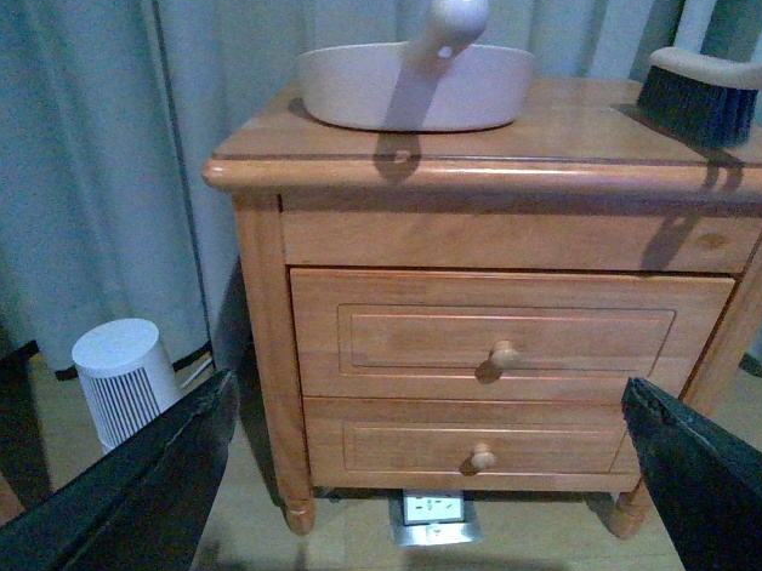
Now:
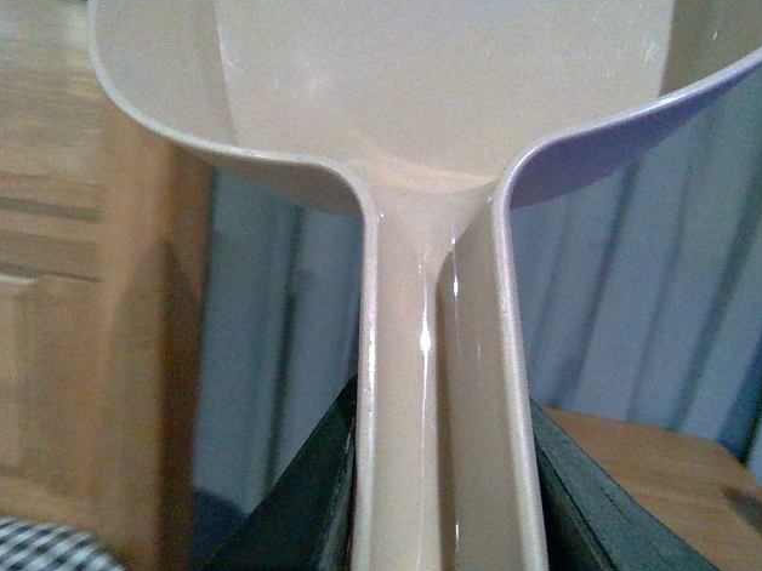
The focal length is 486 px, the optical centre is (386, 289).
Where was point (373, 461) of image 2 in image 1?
moved
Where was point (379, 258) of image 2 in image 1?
moved
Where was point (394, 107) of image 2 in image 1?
out of view
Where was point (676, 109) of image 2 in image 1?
moved
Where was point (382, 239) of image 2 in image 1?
moved
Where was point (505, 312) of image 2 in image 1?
moved
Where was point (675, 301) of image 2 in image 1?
out of view
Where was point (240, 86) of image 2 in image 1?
out of view
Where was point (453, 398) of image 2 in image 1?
moved
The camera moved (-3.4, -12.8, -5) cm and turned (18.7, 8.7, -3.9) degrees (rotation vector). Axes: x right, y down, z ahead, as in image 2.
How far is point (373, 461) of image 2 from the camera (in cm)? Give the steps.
In image 1: it moved, so can't triangulate
Depth by eye ≈ 7.2 cm
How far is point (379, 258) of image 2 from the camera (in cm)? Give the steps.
In image 1: it moved, so can't triangulate
Depth by eye ≈ 8.6 cm
